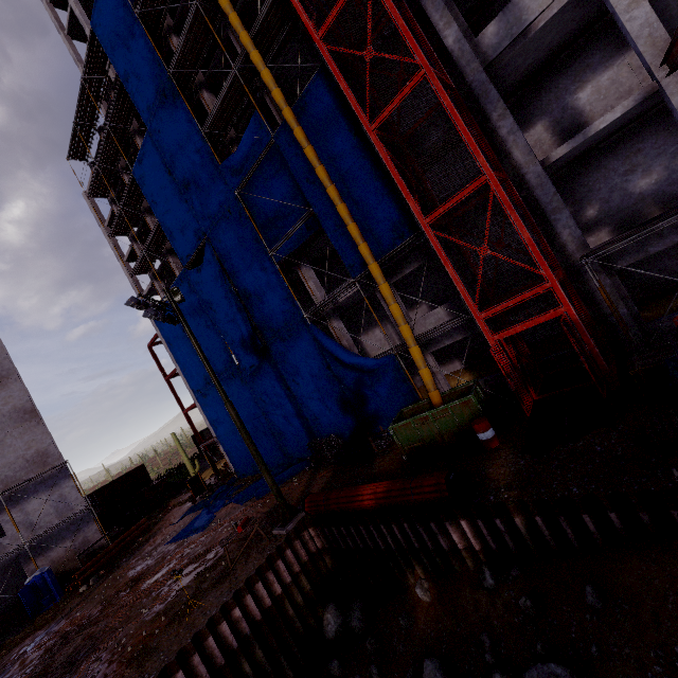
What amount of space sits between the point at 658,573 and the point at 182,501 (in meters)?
35.2

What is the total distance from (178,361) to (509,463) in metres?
26.8

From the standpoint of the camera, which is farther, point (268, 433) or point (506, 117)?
point (268, 433)

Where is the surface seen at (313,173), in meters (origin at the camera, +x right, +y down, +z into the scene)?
(-1.21, -7.73, 15.81)

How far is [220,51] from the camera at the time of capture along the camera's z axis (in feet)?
63.4

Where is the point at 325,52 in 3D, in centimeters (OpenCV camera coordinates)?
(-49, -1069, 1265)

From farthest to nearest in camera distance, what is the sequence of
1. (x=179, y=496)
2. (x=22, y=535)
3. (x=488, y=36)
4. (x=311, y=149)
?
1. (x=179, y=496)
2. (x=22, y=535)
3. (x=311, y=149)
4. (x=488, y=36)

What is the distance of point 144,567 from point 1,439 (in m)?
16.9

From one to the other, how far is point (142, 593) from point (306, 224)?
19.4 meters

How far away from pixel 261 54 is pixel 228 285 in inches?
475

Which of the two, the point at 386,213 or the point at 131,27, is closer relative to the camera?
the point at 386,213

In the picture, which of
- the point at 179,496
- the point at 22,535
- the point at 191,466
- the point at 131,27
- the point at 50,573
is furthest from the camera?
the point at 179,496

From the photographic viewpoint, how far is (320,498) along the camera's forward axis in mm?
13242

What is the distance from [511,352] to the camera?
43.2ft

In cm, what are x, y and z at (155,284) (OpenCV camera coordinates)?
(-1679, -498, 3097)

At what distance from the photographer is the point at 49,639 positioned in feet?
54.9

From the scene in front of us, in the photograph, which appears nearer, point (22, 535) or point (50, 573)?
point (50, 573)

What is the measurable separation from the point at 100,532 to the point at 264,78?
33.9 metres

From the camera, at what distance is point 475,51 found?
12492mm

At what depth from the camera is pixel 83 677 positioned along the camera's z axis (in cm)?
1134

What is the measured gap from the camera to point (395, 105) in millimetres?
11828

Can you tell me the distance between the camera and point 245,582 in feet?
38.3

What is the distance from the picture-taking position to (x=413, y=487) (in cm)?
1034
